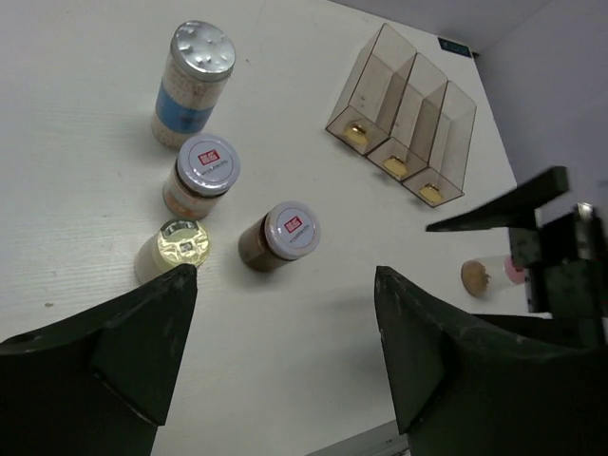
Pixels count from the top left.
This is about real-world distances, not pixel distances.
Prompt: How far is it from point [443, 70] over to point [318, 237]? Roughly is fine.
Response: roughly 60 centimetres

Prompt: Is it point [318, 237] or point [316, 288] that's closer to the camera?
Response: point [318, 237]

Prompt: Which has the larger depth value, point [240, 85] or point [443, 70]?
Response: point [443, 70]

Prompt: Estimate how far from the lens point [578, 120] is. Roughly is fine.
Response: roughly 74 centimetres

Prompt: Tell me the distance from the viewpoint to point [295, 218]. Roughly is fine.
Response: roughly 40 centimetres

